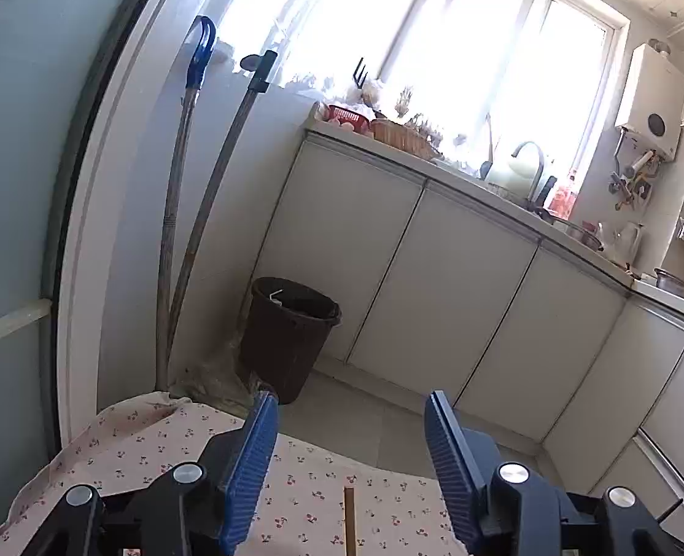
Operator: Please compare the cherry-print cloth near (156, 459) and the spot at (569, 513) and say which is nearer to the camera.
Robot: Closer: the spot at (569, 513)
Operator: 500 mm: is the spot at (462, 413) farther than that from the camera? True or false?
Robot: true
